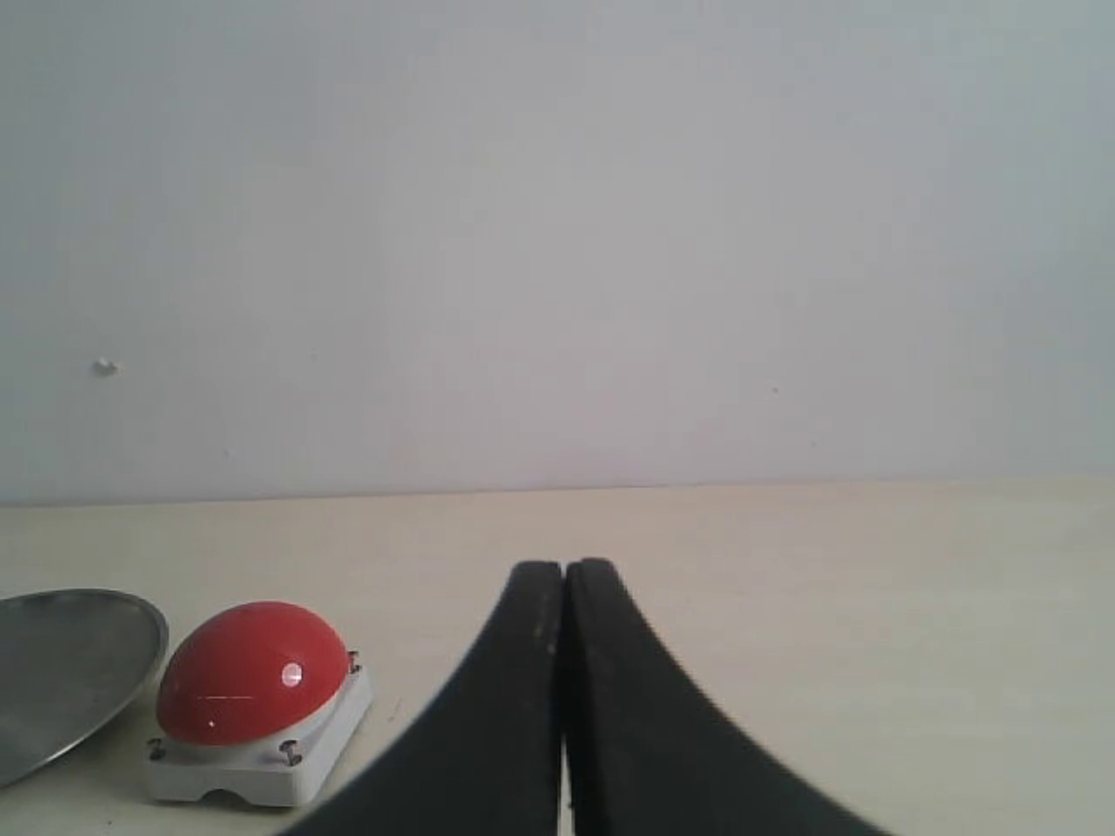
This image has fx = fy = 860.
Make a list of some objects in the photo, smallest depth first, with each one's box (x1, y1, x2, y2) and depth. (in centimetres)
red dome push button: [146, 601, 371, 806], 39.5 cm
gray metal bowl: [0, 589, 167, 787], 52.1 cm

